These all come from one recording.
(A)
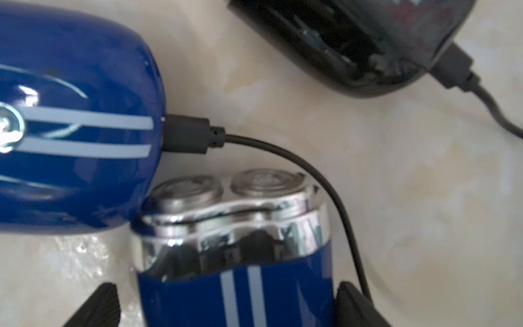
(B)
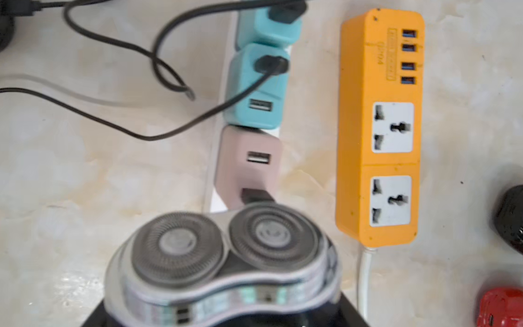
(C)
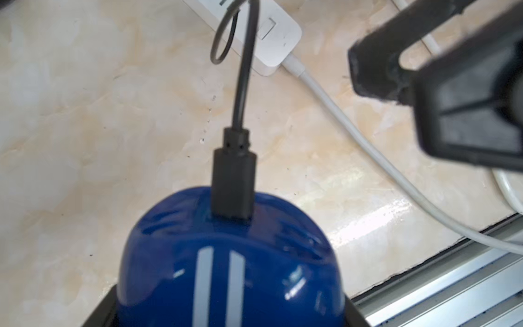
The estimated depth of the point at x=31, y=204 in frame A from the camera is 6.6 centimetres.
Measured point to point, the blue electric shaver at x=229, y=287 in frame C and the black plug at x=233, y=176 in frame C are 2.2 centimetres apart.
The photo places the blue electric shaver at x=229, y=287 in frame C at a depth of 6.1 centimetres.
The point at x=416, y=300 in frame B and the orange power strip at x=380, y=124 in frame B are 16.2 centimetres apart.
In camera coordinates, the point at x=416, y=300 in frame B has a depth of 30.1 centimetres.
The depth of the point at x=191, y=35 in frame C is 23.9 centimetres.
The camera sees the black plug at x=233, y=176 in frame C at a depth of 7.2 centimetres.
